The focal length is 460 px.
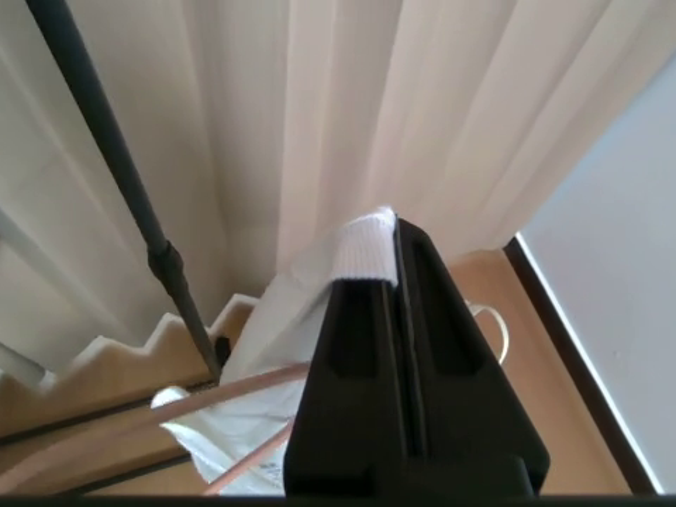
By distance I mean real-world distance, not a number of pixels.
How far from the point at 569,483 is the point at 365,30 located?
1.27 m

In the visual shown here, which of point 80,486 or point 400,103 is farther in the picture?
point 80,486

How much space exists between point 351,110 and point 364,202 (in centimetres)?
29.4

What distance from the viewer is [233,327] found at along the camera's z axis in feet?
4.45

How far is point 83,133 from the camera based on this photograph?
2.278ft

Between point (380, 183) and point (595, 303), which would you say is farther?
point (595, 303)

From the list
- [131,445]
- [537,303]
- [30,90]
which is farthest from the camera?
[537,303]

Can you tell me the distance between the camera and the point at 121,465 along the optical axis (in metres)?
1.16

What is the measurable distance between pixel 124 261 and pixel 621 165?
1.18 m

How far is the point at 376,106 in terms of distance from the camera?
2.591ft

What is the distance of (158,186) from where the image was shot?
2.618ft

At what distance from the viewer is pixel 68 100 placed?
64.0 centimetres

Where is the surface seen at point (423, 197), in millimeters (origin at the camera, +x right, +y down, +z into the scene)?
(212, -137, 1122)

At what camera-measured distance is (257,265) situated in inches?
47.26

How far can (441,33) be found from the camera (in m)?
0.70

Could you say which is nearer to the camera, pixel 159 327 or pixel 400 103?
pixel 400 103

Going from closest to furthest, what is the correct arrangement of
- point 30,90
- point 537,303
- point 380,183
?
point 30,90
point 380,183
point 537,303

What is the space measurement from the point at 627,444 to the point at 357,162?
1.11 metres

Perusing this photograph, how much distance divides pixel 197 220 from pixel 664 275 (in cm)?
106.4

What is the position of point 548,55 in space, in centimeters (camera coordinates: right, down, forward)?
(38.4, -36.0, 81.6)

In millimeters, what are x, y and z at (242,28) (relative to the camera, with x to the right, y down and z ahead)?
(-125, -299, 612)

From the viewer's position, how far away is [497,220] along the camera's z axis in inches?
54.07

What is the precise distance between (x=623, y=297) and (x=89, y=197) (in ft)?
4.12
